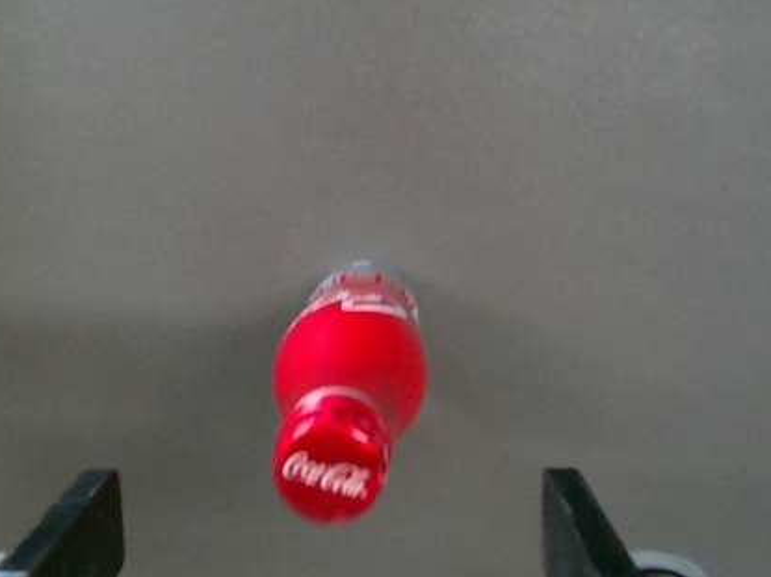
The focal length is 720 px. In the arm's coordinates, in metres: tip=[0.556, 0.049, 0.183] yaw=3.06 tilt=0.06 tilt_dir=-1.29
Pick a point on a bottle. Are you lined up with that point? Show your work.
Bottle: at (346, 392)
Going straight down, the gripper lands at: (330, 453)
Error right in the image ≈ 0.003 m
Error up in the image ≈ 0.009 m
Image right, in the arm's axes = (cos(yaw), sin(yaw)) = (cos(3.06), sin(3.06)) = (-0.997, 0.082)
Image up, in the arm's axes = (-sin(yaw), cos(yaw)) = (-0.082, -0.997)
Move = error right · image right + error up · image up = 0.003 · (-0.997, 0.082) + 0.009 · (-0.082, -0.997) = (-0.004, -0.009) m
New position = tip + move = (0.556, 0.049) + (-0.004, -0.009) = (0.552, 0.040) m
Distance to move = √((-0.004)² + (-0.009)²) = 0.010 m
Lined up (within 0.02 m)? 0.010 < 0.02, so yes
